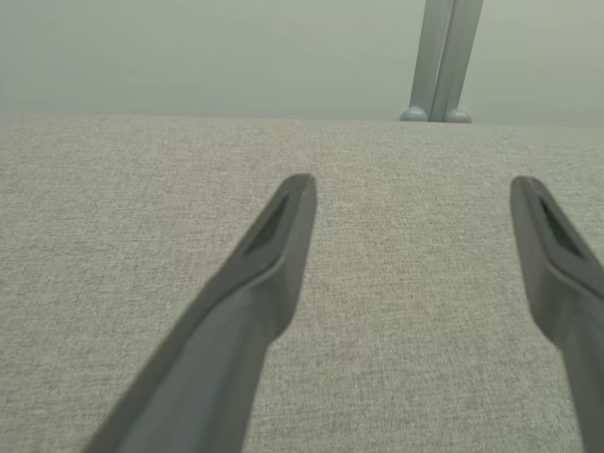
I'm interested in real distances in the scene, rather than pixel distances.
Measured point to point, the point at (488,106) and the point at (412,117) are 12 cm apart.
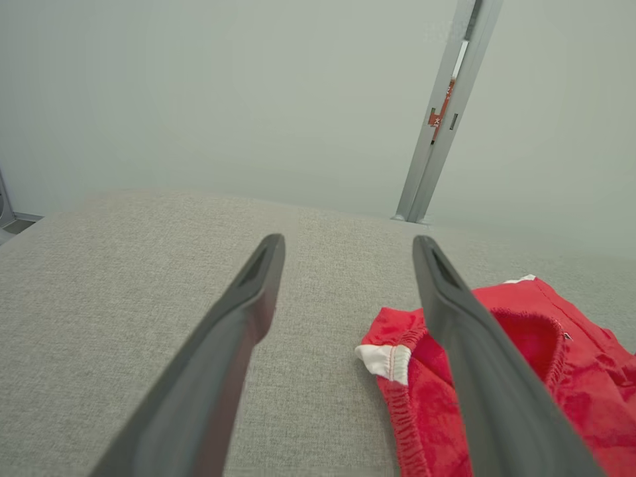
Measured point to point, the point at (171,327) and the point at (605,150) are 93 cm apart.
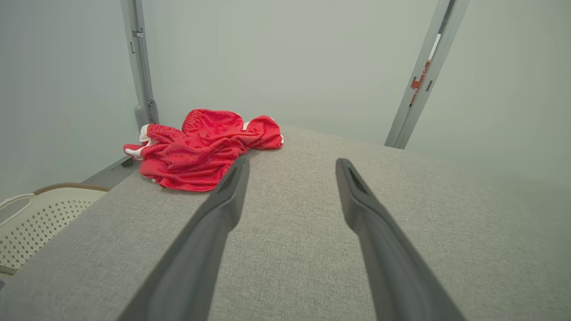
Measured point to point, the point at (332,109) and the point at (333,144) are 36 cm apart.
